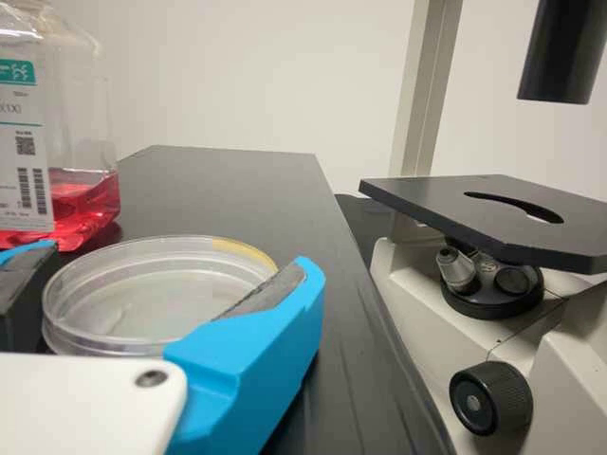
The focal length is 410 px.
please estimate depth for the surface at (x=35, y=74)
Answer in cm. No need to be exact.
21 cm
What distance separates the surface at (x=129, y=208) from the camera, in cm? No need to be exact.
33 cm
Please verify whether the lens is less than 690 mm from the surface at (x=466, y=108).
No
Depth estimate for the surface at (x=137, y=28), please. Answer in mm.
958 mm
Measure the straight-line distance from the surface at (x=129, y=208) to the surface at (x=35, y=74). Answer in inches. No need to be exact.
5 in
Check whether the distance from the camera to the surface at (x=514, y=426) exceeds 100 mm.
Yes
